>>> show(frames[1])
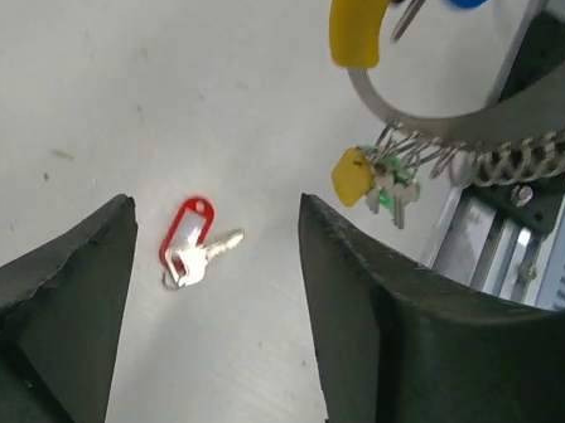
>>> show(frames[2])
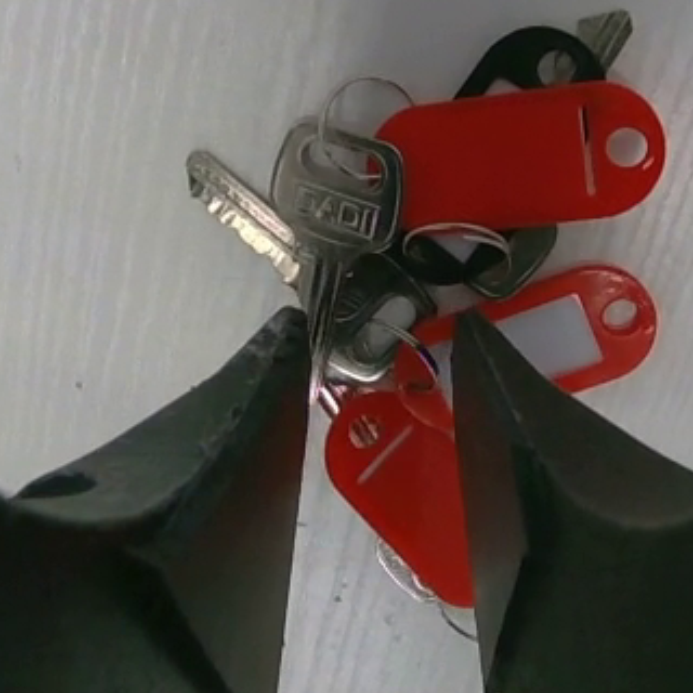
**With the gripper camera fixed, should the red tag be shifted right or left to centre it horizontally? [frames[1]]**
Right

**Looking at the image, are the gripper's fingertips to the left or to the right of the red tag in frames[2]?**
Left

